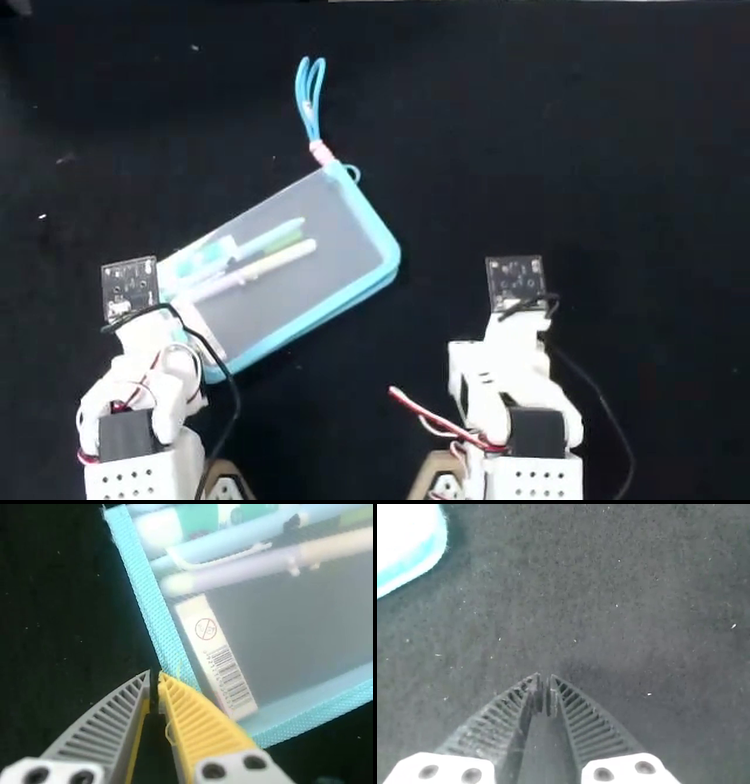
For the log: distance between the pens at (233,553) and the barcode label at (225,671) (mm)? 70 mm.
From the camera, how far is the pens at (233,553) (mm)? 158 mm.
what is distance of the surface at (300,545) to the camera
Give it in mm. 159 mm.
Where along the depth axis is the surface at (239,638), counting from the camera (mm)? 151 mm.
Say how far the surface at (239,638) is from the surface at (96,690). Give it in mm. 92 mm.
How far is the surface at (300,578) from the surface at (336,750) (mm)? 100 mm.
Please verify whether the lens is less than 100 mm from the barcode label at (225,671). No.
